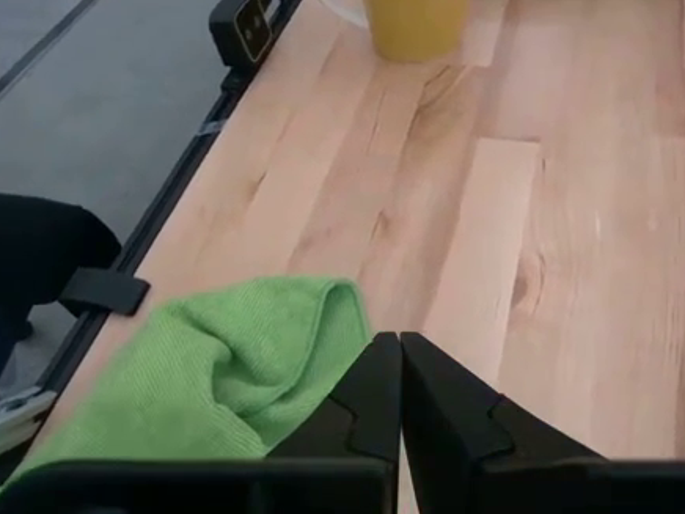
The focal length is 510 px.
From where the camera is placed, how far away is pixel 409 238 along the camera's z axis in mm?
325

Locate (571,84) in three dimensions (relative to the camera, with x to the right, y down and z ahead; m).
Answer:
(0.171, -0.129, 0.377)

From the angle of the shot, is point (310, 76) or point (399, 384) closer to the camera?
point (399, 384)

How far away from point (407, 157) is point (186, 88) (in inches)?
64.23

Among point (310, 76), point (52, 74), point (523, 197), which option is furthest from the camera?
point (52, 74)

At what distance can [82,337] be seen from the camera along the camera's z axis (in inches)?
12.83

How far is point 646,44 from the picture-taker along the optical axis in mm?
387

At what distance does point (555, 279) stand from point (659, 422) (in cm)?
8.9

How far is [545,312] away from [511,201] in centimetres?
8.1

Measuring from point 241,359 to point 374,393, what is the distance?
20.5cm

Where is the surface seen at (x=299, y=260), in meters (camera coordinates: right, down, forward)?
(-0.028, 0.002, 0.330)

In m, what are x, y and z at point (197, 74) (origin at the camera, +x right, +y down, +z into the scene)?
(-0.514, -0.645, 1.830)

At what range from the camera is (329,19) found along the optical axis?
47.7cm

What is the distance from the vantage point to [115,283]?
13.30 inches

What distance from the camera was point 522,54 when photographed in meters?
0.404

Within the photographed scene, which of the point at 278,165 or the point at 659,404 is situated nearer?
the point at 659,404

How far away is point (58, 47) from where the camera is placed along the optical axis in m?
2.097

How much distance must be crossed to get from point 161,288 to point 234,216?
7.0 cm

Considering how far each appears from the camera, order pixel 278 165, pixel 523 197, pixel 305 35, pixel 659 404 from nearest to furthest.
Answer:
pixel 659 404 < pixel 523 197 < pixel 278 165 < pixel 305 35

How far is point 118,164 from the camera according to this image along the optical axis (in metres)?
1.638

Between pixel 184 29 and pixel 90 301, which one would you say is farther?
pixel 184 29

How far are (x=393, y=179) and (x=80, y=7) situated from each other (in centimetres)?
246.6

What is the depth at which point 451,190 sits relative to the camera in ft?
1.116
